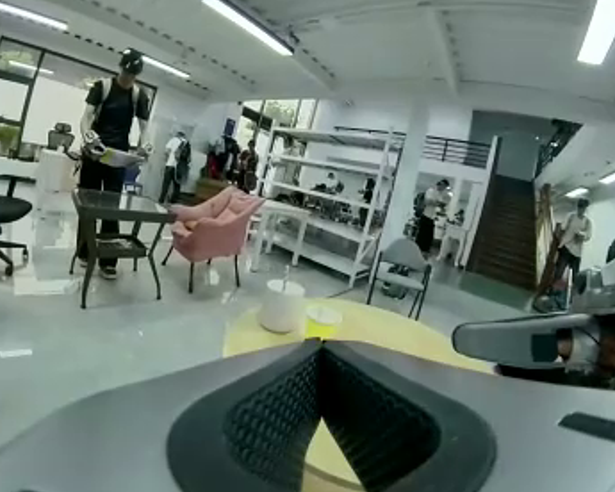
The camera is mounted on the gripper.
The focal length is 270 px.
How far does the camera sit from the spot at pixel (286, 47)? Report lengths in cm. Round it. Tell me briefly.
257 centimeters or so.
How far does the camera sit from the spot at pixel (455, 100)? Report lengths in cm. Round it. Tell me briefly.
294 centimeters or so.
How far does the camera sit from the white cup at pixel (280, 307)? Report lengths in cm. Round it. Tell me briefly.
55 centimeters or so.
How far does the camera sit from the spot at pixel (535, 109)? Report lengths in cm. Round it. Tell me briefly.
236 centimeters or so.
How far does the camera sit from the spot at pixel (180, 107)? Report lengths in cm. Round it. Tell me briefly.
506 centimeters or so.
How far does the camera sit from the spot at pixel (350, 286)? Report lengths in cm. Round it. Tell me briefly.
327 centimeters or so.
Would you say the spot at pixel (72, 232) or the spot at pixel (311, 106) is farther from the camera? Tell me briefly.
The farther one is the spot at pixel (311, 106).
